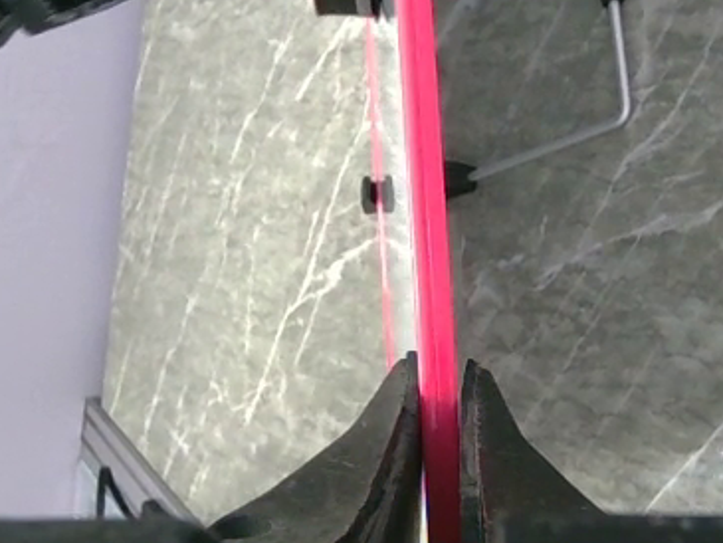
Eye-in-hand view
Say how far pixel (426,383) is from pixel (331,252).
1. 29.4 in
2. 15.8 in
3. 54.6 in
2.
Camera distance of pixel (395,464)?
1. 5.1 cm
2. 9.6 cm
2.
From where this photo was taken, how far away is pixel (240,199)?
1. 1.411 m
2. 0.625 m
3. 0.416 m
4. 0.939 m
2.
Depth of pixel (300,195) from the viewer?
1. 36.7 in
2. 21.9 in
2.
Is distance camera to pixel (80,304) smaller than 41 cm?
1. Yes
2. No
2.
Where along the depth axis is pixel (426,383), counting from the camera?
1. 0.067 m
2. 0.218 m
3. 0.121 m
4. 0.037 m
3.
